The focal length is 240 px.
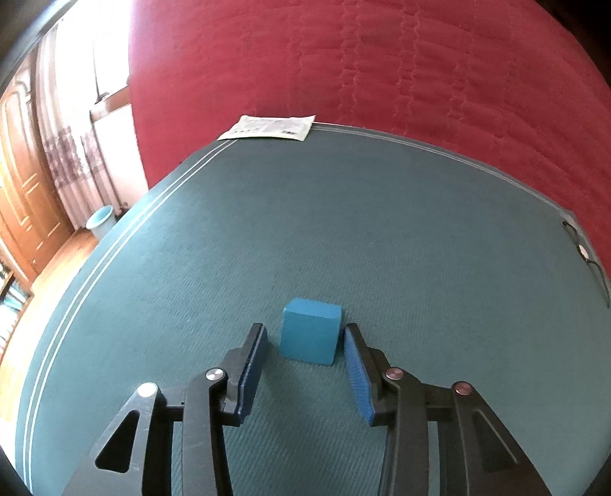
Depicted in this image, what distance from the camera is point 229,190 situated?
0.230m

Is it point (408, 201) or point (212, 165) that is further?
point (212, 165)

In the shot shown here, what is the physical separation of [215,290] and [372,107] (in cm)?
40.8

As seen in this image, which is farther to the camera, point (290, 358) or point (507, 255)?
point (507, 255)

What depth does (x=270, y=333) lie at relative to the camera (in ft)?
0.437

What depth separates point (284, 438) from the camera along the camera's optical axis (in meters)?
0.095

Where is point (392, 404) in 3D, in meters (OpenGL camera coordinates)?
(0.028, -0.045, -0.064)

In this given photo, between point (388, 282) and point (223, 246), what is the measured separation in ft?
0.418

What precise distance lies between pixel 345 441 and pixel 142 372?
0.410ft

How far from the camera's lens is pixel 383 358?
0.294 ft

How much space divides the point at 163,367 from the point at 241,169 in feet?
0.756

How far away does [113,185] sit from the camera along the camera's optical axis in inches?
49.53

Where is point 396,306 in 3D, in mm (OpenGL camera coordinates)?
(59, -25, -145)

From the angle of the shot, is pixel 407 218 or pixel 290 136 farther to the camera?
pixel 290 136

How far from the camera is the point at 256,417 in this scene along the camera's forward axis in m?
0.102

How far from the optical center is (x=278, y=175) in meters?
0.247

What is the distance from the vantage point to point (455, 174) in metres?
0.272
